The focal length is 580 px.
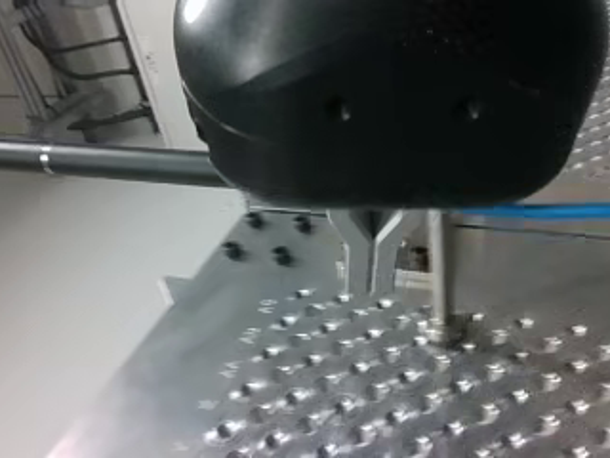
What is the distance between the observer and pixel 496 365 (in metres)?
0.223

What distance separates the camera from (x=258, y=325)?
10.38 inches

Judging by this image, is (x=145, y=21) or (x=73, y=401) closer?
(x=73, y=401)

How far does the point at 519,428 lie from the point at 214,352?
128mm

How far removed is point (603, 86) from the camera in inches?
16.68

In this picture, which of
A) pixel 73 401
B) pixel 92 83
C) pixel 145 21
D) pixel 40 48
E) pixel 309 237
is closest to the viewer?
pixel 309 237

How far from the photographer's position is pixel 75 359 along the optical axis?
1320mm

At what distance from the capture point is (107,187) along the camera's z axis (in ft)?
6.464

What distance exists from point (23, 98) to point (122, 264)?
0.780 meters

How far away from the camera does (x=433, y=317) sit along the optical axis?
0.241 meters

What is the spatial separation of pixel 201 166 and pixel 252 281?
214 mm

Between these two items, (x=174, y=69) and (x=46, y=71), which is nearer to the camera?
(x=174, y=69)

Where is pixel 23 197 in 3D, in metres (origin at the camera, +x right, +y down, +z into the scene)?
(-0.957, -0.107, 2.018)

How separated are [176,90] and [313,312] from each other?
167.2 centimetres

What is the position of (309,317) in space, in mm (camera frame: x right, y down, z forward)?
(2, 40, 262)

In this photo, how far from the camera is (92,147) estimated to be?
1.735 ft

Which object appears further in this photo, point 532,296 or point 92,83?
point 92,83

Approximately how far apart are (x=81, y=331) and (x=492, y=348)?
4.355ft

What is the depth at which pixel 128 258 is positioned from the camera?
1613 mm

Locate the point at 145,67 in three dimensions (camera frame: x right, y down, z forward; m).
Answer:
(-0.487, -0.494, 1.812)

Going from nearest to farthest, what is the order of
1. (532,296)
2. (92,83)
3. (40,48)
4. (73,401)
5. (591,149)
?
(532,296)
(591,149)
(73,401)
(40,48)
(92,83)

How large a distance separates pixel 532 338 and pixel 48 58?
215.1cm

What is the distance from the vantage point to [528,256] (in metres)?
0.275
